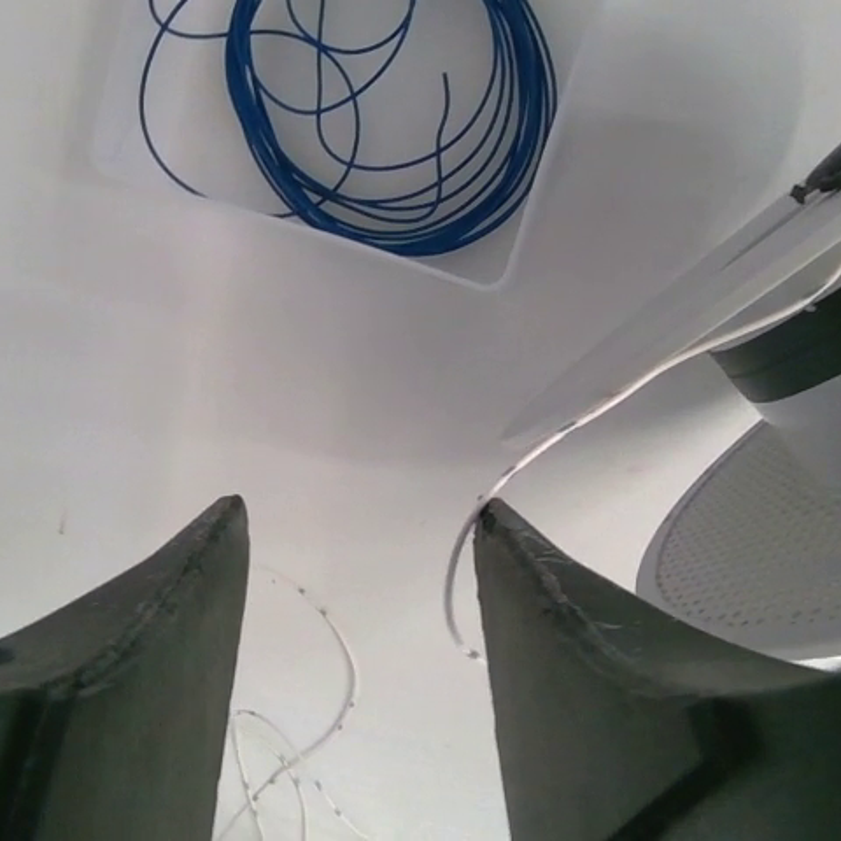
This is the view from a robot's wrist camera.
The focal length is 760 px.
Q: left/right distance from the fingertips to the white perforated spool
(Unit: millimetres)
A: 98 to the right
